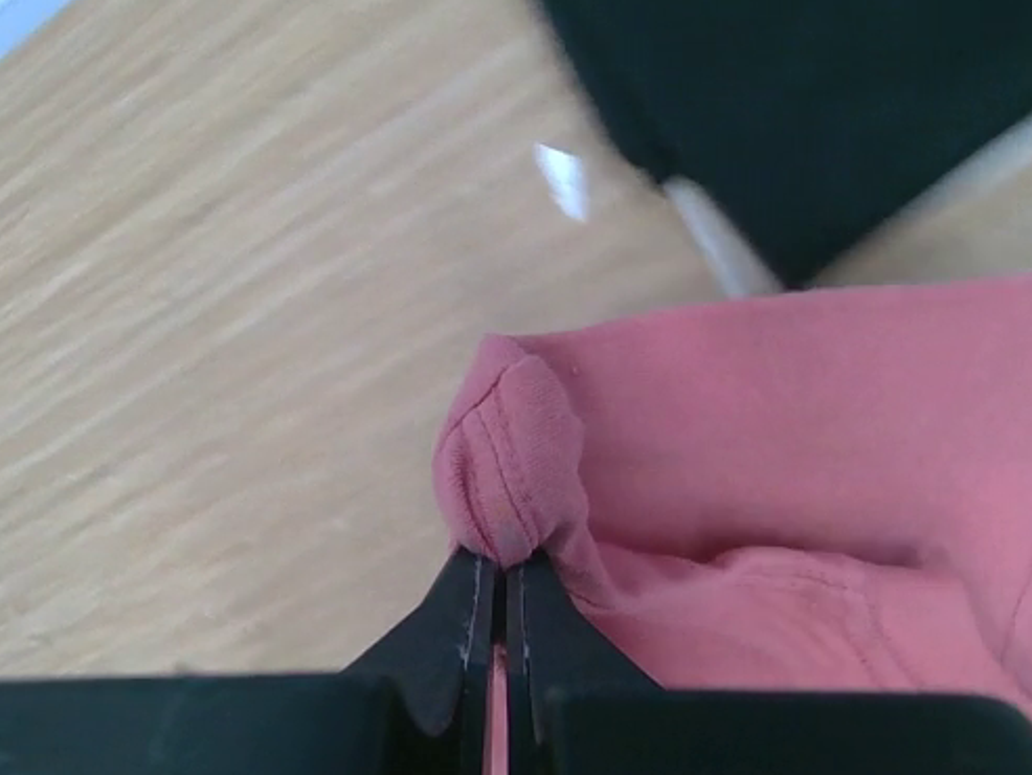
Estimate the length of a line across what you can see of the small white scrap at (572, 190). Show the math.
Physical size ≈ 2.9 cm
Edges: (552, 147), (586, 219)
Apparent size = √((586 - 552)² + (219 - 147)²) = 80 px
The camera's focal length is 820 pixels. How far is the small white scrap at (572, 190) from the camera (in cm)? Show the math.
Depth = focal length · physical size / apparent size = 820 · 2.9 / 80 = 29.7 cm
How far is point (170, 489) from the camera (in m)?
0.335
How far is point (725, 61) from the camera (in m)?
0.234
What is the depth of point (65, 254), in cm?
35.3
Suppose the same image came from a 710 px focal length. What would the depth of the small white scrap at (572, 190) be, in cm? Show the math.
Depth = focal length · physical size / apparent size = 710 · 2.9 / 80 = 25.7 cm
